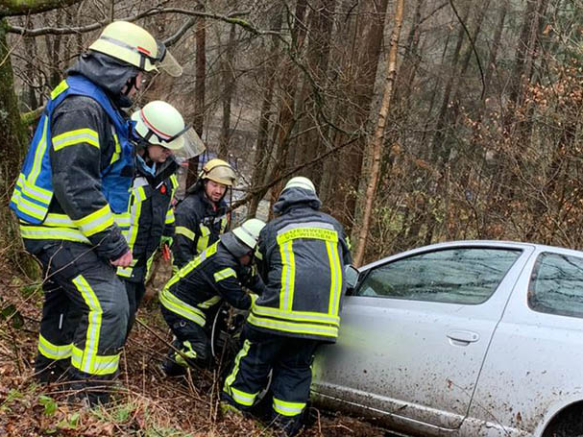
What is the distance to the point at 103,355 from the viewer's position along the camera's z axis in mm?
3717

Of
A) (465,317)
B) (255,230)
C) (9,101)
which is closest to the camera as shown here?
(465,317)

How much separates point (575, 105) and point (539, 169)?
95 centimetres

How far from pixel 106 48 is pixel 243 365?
7.26 ft

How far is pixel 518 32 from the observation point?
16584 mm

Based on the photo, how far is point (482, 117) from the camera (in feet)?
40.0

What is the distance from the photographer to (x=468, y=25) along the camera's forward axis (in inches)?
635

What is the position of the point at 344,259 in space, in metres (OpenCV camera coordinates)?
(0.37, 0.29, 4.61)

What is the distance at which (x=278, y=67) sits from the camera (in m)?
10.5

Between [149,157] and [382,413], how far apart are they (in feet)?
7.53

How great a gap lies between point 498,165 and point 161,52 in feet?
26.3

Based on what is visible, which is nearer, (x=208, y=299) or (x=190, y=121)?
(x=208, y=299)

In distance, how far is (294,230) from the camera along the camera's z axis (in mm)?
4354

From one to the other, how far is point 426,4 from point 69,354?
13.7m

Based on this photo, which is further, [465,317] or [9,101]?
[9,101]

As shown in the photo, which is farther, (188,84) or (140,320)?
(188,84)

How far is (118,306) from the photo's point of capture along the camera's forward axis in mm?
3753

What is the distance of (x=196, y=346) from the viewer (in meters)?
5.11

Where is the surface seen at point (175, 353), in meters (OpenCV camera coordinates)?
(-0.89, 1.04, 5.20)

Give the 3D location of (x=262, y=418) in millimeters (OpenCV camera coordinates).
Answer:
(-196, 1381, 4633)

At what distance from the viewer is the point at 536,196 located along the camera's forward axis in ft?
28.4

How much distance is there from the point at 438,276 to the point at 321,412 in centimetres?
136

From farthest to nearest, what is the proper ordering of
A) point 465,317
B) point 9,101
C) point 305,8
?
point 305,8 → point 9,101 → point 465,317
